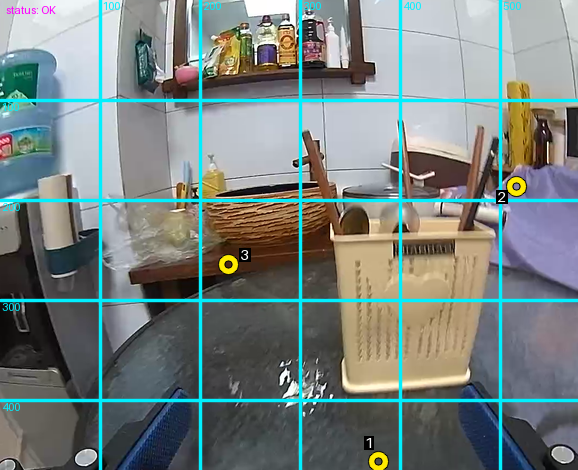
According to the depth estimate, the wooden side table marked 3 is 32.3 in from the camera.
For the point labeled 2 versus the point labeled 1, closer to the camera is the point labeled 1.
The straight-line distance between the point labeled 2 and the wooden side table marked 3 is 38.8 in.
